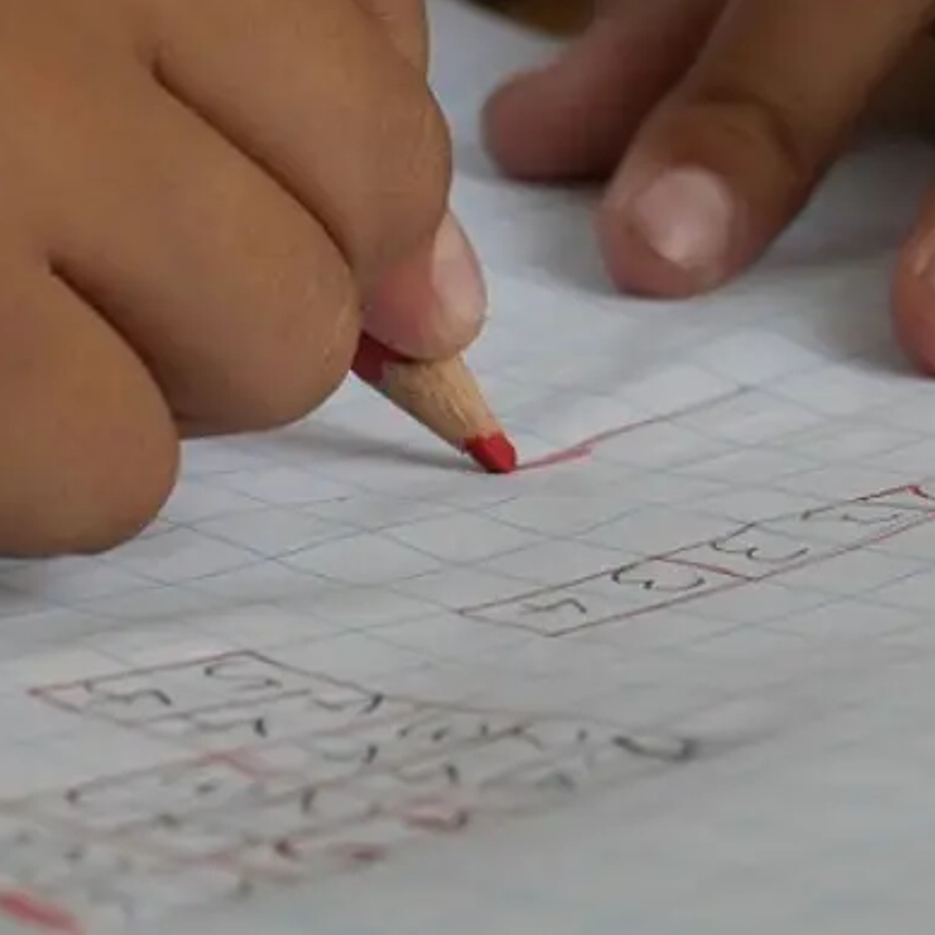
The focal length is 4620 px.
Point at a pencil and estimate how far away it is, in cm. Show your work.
Pixel: (438, 402)
Edges: (361, 344), (515, 457)
Apparent span = √((515 − 361)² + (457 − 344)²) = 191 px
Actual span ≈ 1.6 cm
Distance = focal length × actual span ÷ apparent span = 4620 × 1.6 ÷ 191 = 38.7 cm
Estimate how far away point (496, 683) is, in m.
0.345
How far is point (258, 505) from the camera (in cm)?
38.3
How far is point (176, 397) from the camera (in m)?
0.370
